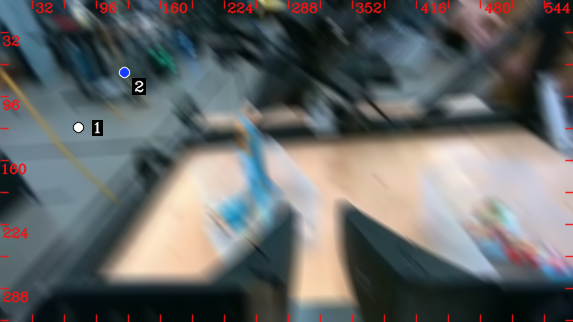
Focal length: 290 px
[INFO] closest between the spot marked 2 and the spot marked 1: the spot marked 1
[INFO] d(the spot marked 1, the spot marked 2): 1.22 m
